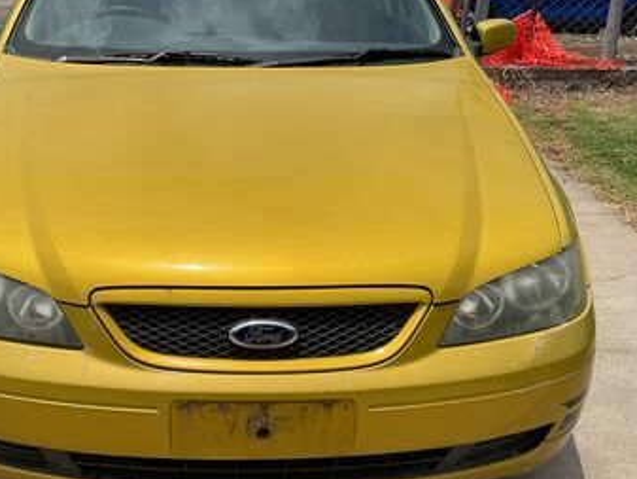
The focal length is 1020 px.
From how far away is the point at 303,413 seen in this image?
2.37 m

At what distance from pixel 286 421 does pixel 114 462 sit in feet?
1.45

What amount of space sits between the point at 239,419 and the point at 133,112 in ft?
3.63

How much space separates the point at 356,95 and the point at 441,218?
78 cm

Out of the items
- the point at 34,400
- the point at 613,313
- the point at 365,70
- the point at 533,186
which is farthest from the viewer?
the point at 613,313

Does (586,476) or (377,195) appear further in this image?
(586,476)

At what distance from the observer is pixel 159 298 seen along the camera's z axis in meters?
2.35

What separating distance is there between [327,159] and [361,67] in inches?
30.7

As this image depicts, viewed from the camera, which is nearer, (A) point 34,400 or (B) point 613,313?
(A) point 34,400

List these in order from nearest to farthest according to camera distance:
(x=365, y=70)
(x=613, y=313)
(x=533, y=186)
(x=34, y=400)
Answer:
(x=34, y=400)
(x=533, y=186)
(x=365, y=70)
(x=613, y=313)

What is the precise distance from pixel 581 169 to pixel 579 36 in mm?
5943

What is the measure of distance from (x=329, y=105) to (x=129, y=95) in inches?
24.9

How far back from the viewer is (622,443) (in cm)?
342

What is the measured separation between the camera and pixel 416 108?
127 inches

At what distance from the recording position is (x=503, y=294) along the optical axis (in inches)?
101

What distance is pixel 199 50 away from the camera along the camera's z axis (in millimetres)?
3513

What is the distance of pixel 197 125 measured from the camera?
297 cm

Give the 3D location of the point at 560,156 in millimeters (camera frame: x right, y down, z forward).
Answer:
(1578, -551, 6799)

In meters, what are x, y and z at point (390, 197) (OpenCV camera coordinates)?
(0.19, -0.11, 2.69)

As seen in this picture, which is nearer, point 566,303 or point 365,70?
point 566,303

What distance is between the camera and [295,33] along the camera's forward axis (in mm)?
3690

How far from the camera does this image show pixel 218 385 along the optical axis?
91.7 inches

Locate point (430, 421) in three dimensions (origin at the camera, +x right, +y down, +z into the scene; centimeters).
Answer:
(26, 42, 246)
